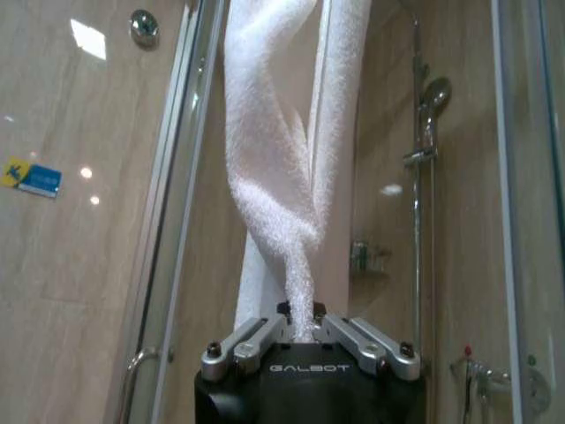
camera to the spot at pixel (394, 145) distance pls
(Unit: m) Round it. 1.23
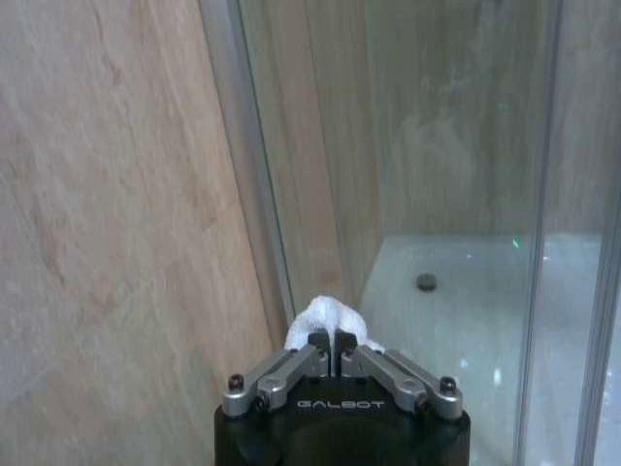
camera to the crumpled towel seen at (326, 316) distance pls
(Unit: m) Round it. 0.20
